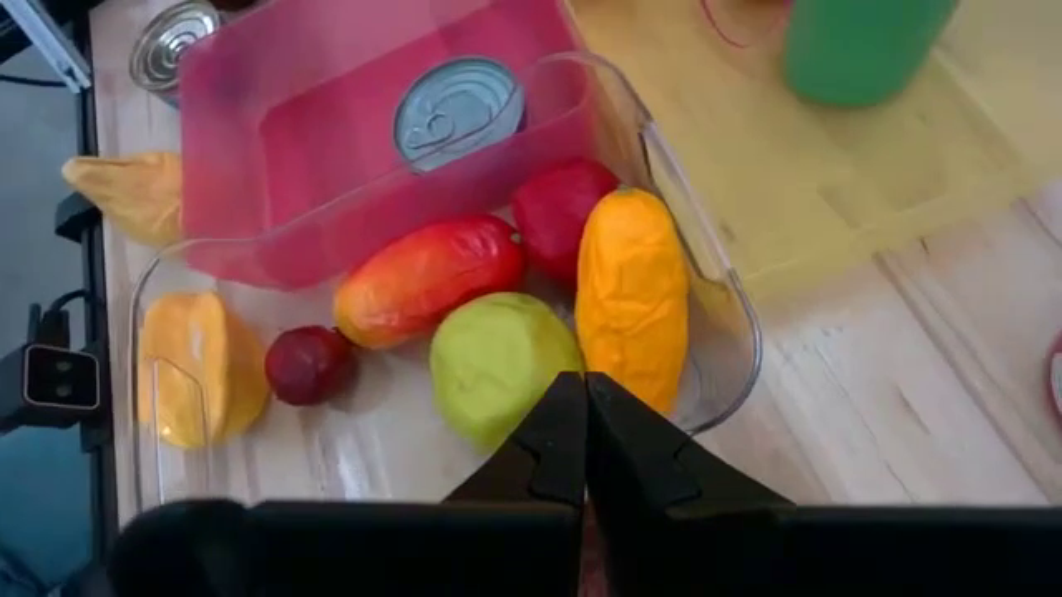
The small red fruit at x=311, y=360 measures 0.050 m across.
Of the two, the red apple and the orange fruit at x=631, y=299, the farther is the red apple.
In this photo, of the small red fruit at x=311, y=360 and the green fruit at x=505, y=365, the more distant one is the small red fruit.
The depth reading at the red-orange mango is 0.277 m.
